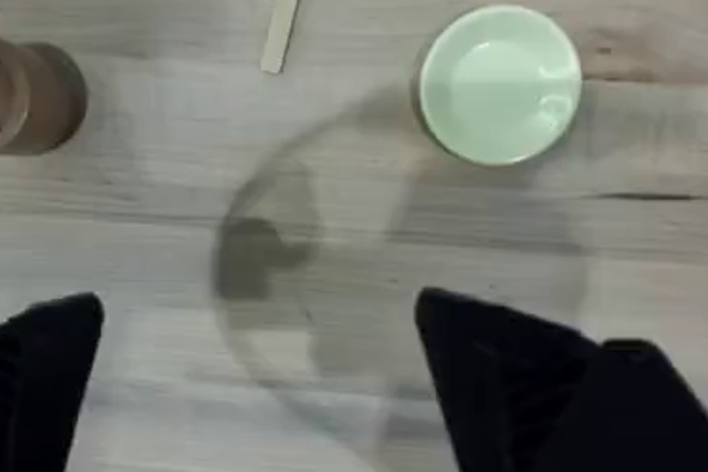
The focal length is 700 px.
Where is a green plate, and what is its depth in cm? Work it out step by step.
Position in the image: (501, 80)
Opposite edges: (419, 85), (579, 85)
Size in pixels = 579 − 419 = 160 px
Physical size ≈ 7.9 cm
Distance = focal length × physical size ÷ size in pixels = 700 × 7.9 ÷ 160 = 34.6 cm
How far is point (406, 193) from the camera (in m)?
0.376
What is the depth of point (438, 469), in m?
0.396
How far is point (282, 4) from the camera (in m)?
0.365
